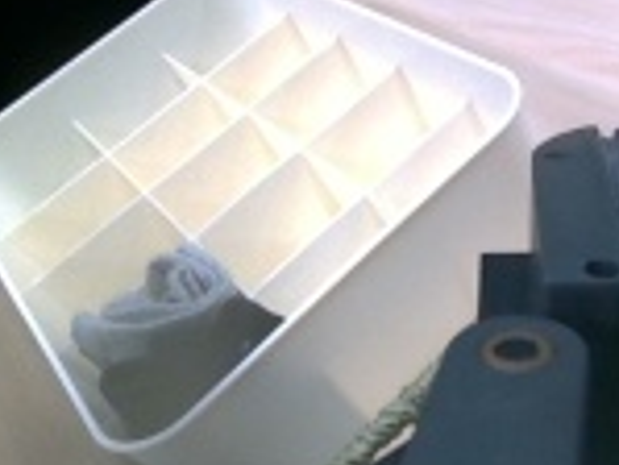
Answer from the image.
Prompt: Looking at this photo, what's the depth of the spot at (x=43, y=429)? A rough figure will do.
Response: It's about 47cm away.

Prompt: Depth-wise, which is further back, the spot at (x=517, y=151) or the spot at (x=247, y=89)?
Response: It's the spot at (x=247, y=89).

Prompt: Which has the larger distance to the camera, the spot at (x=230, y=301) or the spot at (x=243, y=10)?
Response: the spot at (x=243, y=10)

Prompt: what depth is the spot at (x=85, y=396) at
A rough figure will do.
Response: That's 34cm.

